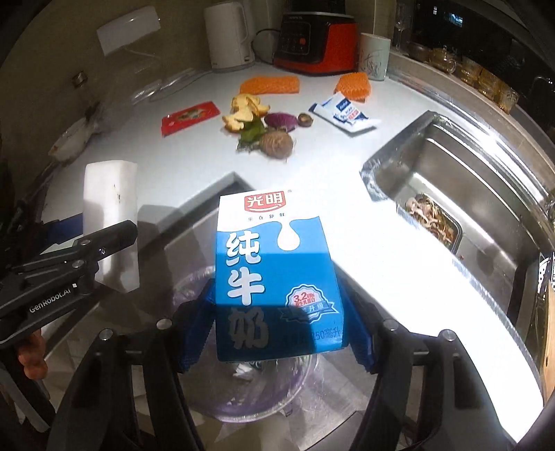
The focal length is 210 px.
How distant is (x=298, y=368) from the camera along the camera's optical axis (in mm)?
277

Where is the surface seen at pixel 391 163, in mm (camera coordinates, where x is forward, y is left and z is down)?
(285, -177, -100)

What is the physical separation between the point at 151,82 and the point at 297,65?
477mm

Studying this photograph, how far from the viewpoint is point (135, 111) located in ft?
1.51

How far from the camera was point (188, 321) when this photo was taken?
76 mm

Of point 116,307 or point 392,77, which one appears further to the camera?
point 392,77

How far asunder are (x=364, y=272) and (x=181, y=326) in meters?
0.16

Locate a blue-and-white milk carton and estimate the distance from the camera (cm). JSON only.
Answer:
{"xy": [278, 274], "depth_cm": 10.8}

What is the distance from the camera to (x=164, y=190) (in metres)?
0.26

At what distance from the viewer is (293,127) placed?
0.30 m

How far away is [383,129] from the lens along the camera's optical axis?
0.991 ft

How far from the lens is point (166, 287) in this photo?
32.4 centimetres

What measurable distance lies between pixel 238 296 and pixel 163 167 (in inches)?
10.53

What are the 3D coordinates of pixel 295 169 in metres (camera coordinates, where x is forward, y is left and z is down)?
(0.255, -0.023, -0.072)

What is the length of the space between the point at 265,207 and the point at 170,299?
0.31 metres

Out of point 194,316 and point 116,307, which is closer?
point 194,316

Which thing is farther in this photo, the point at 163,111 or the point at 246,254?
the point at 163,111

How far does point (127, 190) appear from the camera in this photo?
0.416 feet
